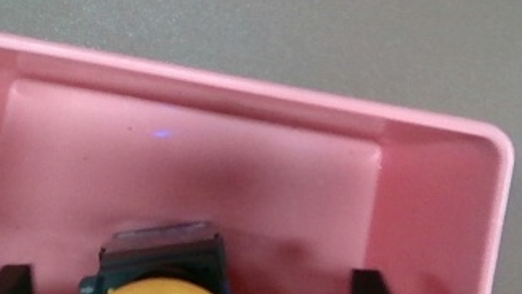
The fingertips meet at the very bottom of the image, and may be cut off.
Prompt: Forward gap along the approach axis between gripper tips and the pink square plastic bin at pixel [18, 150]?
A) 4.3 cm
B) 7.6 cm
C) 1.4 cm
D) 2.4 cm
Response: A) 4.3 cm

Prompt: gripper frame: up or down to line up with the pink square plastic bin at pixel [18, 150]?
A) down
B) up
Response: B) up

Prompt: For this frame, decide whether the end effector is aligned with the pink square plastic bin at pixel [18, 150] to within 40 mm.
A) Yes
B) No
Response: B) No

